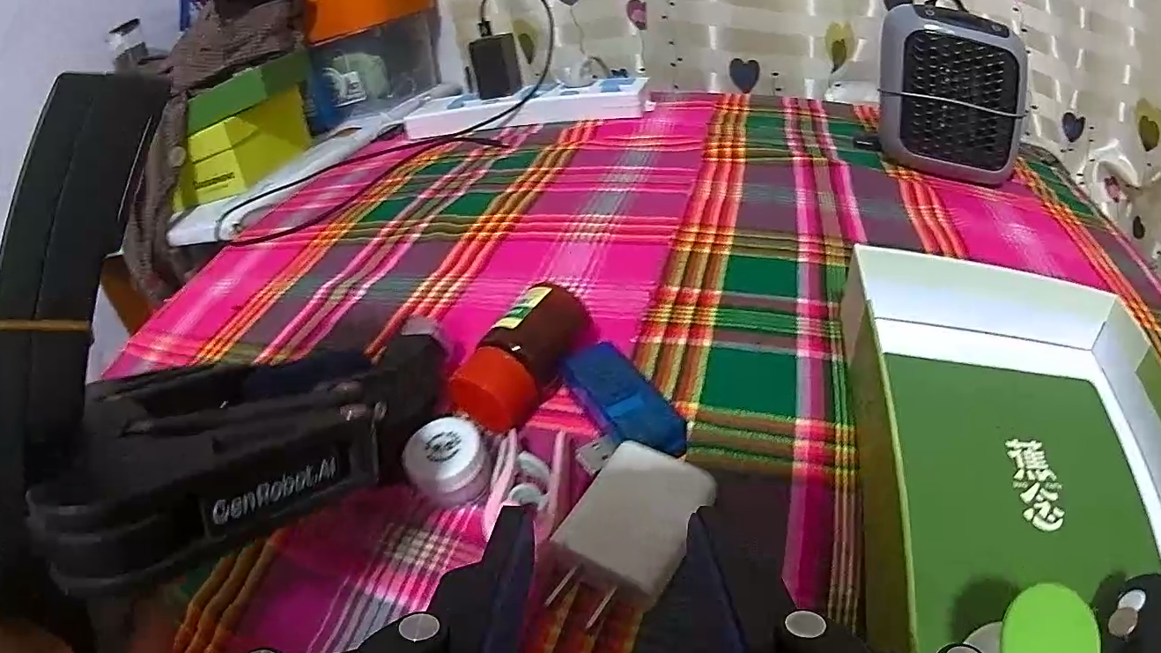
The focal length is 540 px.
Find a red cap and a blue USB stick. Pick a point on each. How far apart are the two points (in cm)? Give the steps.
Red cap: at (493, 385), depth ≈ 17.9 cm
Blue USB stick: at (610, 389), depth ≈ 18.7 cm
Difference across the image ≈ 3.9 cm
Depth difference = 18.7 - 17.9 = 0.8 cm
Distance = √(difference across the image² + depth difference²) = √(3.9² + 0.8²) = 4.0 cm
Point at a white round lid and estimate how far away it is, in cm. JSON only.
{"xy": [444, 453], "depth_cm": 16.9}
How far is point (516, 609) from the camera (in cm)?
9.1
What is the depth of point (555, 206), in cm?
33.0
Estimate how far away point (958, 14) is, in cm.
25.3
